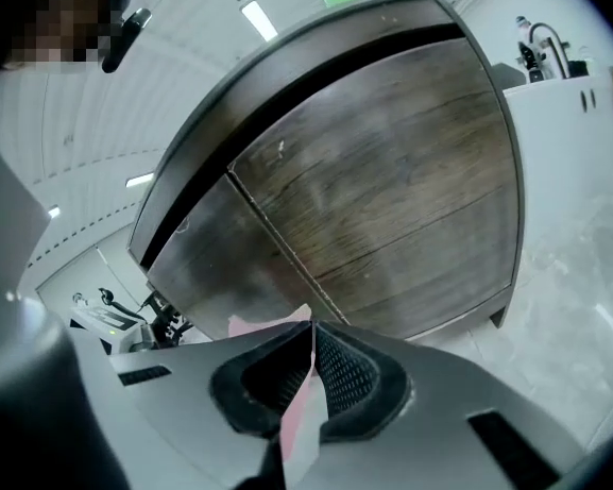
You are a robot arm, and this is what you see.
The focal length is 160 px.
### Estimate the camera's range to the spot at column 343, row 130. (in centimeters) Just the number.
14.8

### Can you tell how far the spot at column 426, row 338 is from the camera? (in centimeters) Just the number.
28.7

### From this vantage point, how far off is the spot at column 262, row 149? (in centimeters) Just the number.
16.9

